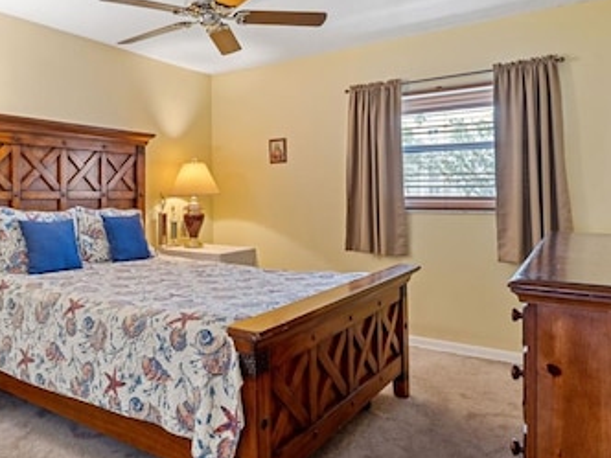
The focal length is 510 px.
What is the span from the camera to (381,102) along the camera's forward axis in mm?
4626

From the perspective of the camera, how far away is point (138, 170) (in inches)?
181

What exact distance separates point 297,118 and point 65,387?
3464mm

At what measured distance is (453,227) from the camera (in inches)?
179

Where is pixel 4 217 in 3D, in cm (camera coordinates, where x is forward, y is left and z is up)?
(318, 207, 7)

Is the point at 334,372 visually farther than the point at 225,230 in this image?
No

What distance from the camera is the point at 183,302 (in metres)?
2.46

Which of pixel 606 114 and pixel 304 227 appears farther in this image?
pixel 304 227

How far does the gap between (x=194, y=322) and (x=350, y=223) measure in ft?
9.37

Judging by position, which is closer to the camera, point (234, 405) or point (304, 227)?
point (234, 405)

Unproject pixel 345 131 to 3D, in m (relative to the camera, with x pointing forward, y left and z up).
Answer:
(4.90, -0.34, 0.93)

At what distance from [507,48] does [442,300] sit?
6.84 feet

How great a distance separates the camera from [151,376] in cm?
218

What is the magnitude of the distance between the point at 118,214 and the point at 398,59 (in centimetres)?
278

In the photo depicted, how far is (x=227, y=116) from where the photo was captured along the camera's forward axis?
5543 millimetres

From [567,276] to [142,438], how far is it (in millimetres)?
1820

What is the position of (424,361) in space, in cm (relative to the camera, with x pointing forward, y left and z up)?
(431, -87, -102)

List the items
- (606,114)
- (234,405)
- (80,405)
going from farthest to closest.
1. (606,114)
2. (80,405)
3. (234,405)

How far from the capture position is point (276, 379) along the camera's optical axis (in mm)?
2139

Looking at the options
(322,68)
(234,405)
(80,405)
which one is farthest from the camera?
(322,68)

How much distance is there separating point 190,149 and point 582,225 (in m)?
3.50

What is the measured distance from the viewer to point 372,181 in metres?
4.69

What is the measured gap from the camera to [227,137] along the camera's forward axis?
5555 millimetres
